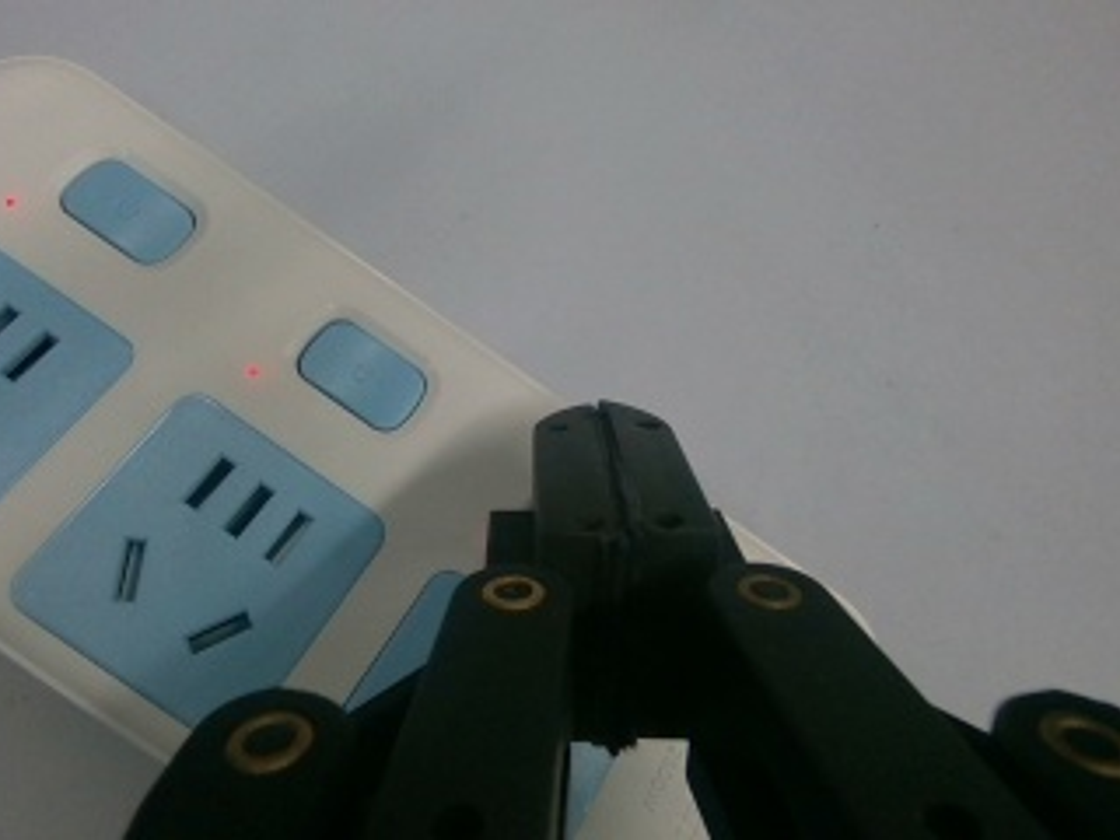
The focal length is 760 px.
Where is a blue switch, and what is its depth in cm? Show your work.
Pixel: (124, 208)
Opposite edges: (79, 176), (179, 247)
Size in the image = sqrt((179 - 79)**2 + (247 - 176)**2) = 123 px
Real size ~ 1.8 cm
Distance = focal length * real size / size in the image = 760 * 1.8 / 123 = 11.1 cm
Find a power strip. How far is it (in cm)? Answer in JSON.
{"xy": [152, 435], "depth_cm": 10.2}
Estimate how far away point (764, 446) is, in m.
0.158
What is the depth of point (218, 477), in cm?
10.2
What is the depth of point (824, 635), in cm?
6.5
